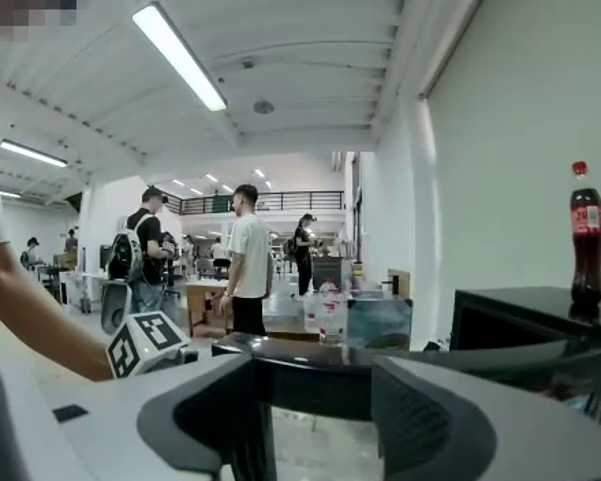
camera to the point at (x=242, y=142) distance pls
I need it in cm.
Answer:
The point at (x=242, y=142) sits about 290.8 cm away.
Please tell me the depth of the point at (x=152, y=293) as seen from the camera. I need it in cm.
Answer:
It's roughly 150.7 cm from the lens.
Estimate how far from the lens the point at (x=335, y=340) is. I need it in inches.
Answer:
Around 82.3 in.
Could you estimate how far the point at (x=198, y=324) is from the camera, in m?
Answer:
Close to 2.689 m.
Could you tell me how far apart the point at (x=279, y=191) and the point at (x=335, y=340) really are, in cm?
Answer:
~478.4 cm
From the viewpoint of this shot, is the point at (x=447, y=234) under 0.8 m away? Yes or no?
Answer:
no
